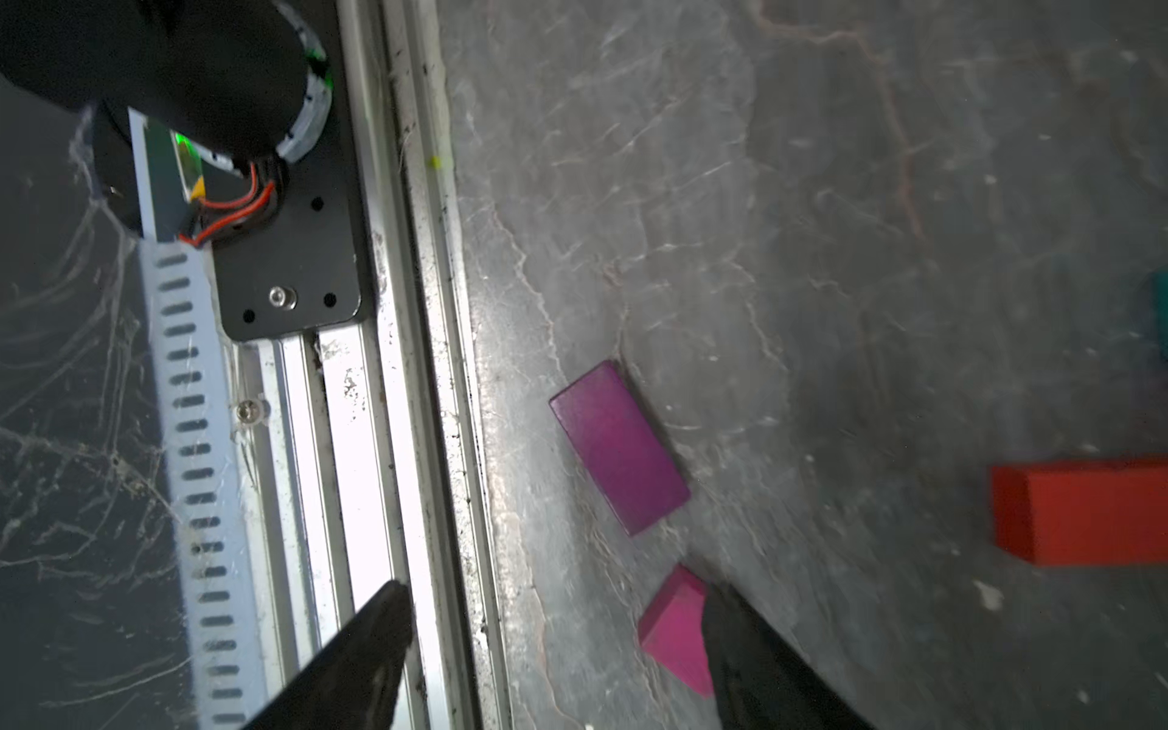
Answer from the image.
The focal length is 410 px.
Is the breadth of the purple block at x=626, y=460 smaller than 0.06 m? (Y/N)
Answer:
Y
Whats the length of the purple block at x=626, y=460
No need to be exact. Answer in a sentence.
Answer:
I'd put the purple block at x=626, y=460 at 0.06 m.
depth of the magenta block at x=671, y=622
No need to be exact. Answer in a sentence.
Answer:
Its depth is about 0.16 m.
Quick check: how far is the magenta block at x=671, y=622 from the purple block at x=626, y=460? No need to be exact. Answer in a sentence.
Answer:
They're about 0.06 m apart.
